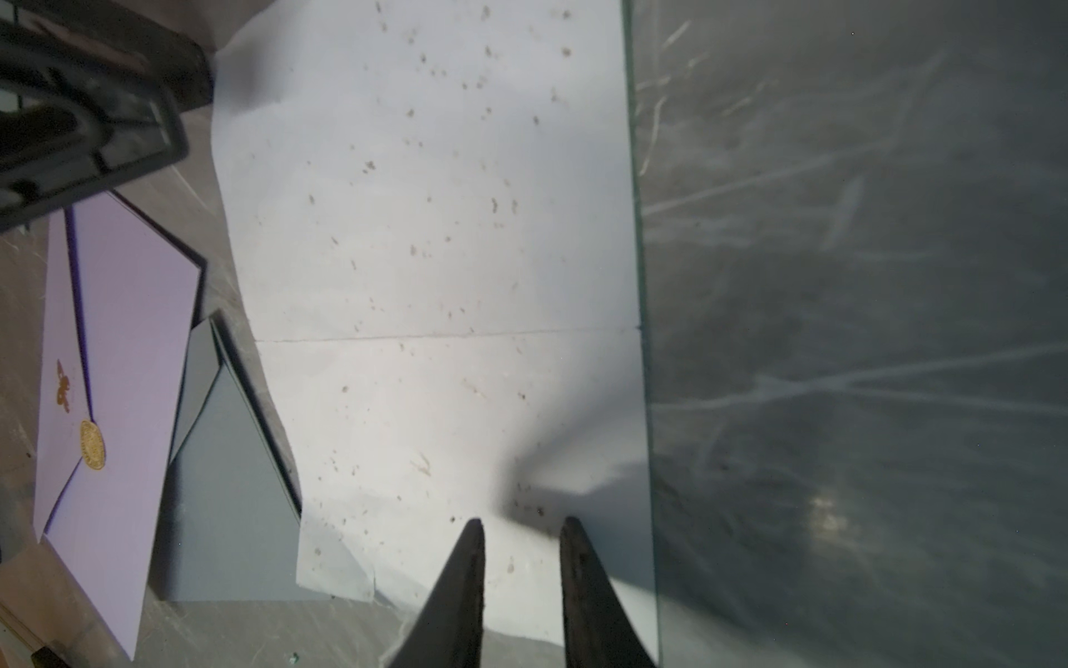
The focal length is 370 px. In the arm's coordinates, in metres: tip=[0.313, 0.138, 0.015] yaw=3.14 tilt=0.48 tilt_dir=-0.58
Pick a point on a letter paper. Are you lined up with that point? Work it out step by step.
Letter paper: pixel (439, 230)
Where the gripper would land: (536, 520)
Offset right in the image ≈ -0.027 m
Offset up in the image ≈ 0.072 m
Image right, in the arm's axes = (cos(yaw), sin(yaw)) = (cos(3.14), sin(3.14)) = (-1.000, 0.002)
Image up, in the arm's axes = (-sin(yaw), cos(yaw)) = (-0.002, -1.000)
Move = offset right · image right + offset up · image up = -0.027 · (-1.000, 0.002) + 0.072 · (-0.002, -1.000) = (0.027, -0.072) m
Target = tip + move = (0.313, 0.138) + (0.027, -0.072) = (0.340, 0.066) m
Length of the move = √(0.027² + (-0.072)²) = 0.077 m
Lined up (within 0.02 m)? 0.077 ≥ 0.02, so no
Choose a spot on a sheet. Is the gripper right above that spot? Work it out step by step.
Sheet: pixel (445, 268)
Where the gripper would land: (536, 520)
Offset right in the image ≈ -0.025 m
Offset up in the image ≈ 0.063 m
Image right, in the arm's axes = (cos(yaw), sin(yaw)) = (cos(3.14), sin(3.14)) = (-1.000, 0.002)
Image up, in the arm's axes = (-sin(yaw), cos(yaw)) = (-0.002, -1.000)
Move = offset right · image right + offset up · image up = -0.025 · (-1.000, 0.002) + 0.063 · (-0.002, -1.000) = (0.025, -0.063) m
Target = tip + move = (0.313, 0.138) + (0.025, -0.063) = (0.338, 0.075) m
Length of the move = √(0.025² + (-0.063)²) = 0.068 m
Lined up (within 0.02 m)? 0.068 ≥ 0.02, so no
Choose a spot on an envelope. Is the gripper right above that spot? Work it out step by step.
Envelope: pixel (120, 324)
Where the gripper would land: (536, 520)
Offset right in the image ≈ -0.193 m
Offset up in the image ≈ 0.036 m
Image right, in the arm's axes = (cos(yaw), sin(yaw)) = (cos(3.14), sin(3.14)) = (-1.000, 0.002)
Image up, in the arm's axes = (-sin(yaw), cos(yaw)) = (-0.002, -1.000)
Move = offset right · image right + offset up · image up = -0.193 · (-1.000, 0.002) + 0.036 · (-0.002, -1.000) = (0.193, -0.036) m
Target = tip + move = (0.313, 0.138) + (0.193, -0.036) = (0.506, 0.102) m
Length of the move = √(0.193² + (-0.036)²) = 0.196 m
Lined up (within 0.02 m)? 0.196 ≥ 0.02, so no
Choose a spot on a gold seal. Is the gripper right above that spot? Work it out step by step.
Gold seal: pixel (93, 445)
Where the gripper would land: (536, 520)
Offset right in the image ≈ -0.229 m
Offset up in the image ≈ -0.023 m (measured parallel to the ground, though from here the point appears above the landing spot)
Image right, in the arm's axes = (cos(yaw), sin(yaw)) = (cos(3.14), sin(3.14)) = (-1.000, 0.002)
Image up, in the arm's axes = (-sin(yaw), cos(yaw)) = (-0.002, -1.000)
Move = offset right · image right + offset up · image up = -0.229 · (-1.000, 0.002) + (-0.023) · (-0.002, -1.000) = (0.229, 0.023) m
Target = tip + move = (0.313, 0.138) + (0.229, 0.023) = (0.542, 0.161) m
Length of the move = √(0.229² + 0.023²) = 0.230 m
Lined up (within 0.02 m)? 0.230 ≥ 0.02, so no
